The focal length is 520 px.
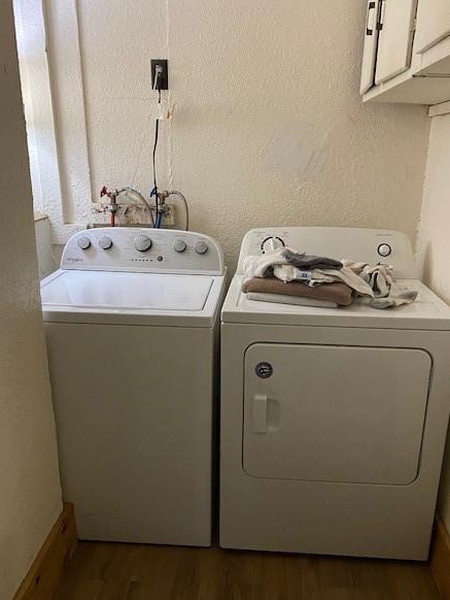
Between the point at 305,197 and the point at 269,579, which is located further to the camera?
the point at 305,197

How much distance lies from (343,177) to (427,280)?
532mm

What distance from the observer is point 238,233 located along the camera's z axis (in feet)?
7.25

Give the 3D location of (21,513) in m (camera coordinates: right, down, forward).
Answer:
(-0.54, 0.56, 1.37)

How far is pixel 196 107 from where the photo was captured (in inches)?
82.2

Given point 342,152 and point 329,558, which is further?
point 342,152

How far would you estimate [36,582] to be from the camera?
4.69 feet

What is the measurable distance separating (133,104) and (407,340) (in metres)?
1.40

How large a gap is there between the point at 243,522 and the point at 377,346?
0.73 meters

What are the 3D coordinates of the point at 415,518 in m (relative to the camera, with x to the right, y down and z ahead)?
(0.60, 0.69, 1.63)

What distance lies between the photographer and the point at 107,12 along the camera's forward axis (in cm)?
203

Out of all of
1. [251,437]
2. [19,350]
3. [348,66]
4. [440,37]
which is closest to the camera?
[440,37]

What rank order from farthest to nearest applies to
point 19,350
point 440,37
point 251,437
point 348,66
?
point 348,66
point 251,437
point 19,350
point 440,37

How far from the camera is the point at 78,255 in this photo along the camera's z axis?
2046 mm

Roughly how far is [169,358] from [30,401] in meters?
0.40

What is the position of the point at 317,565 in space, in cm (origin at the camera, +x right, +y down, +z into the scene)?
(30, 87, 169)

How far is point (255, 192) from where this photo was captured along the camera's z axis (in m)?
2.16

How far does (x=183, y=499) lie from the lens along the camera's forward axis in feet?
5.55

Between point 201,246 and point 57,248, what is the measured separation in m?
0.70

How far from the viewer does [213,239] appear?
203 centimetres

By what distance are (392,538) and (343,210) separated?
4.06 ft

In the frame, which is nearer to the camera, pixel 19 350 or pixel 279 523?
pixel 19 350

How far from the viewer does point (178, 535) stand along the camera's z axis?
68.2 inches
